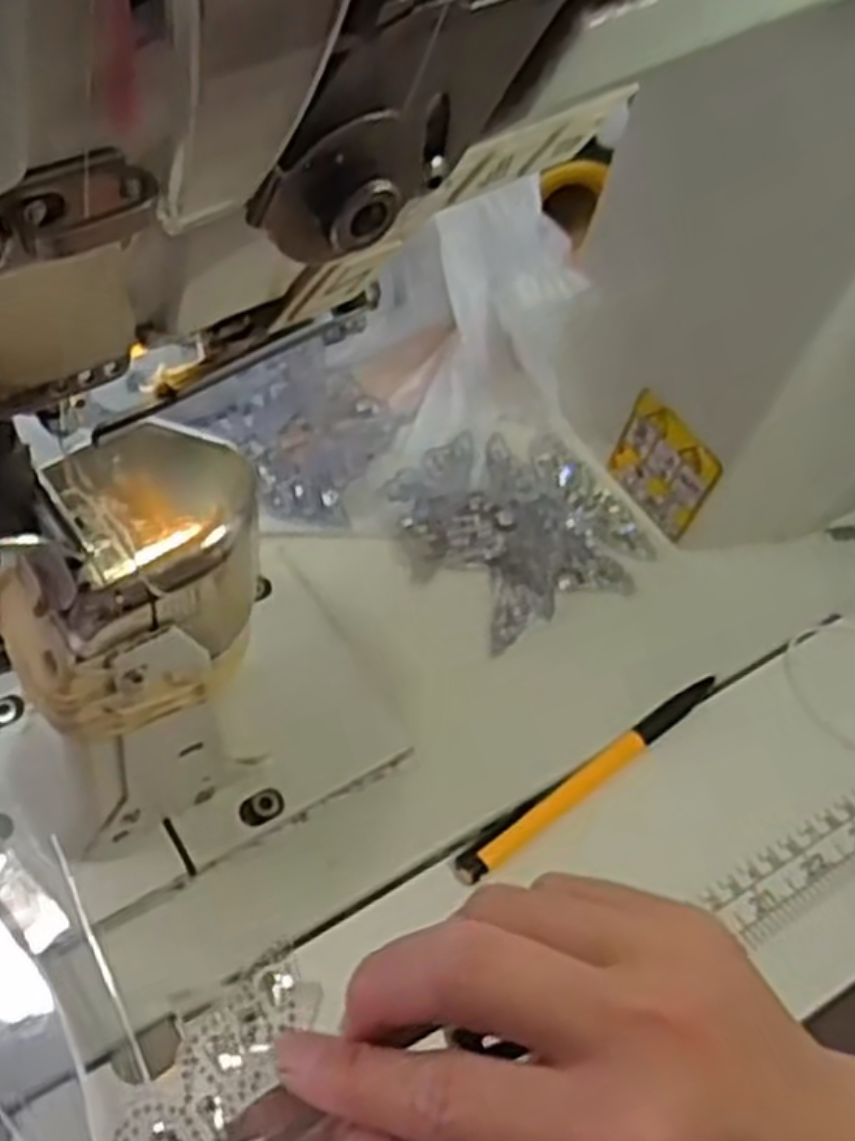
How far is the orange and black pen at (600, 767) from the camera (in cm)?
44.8
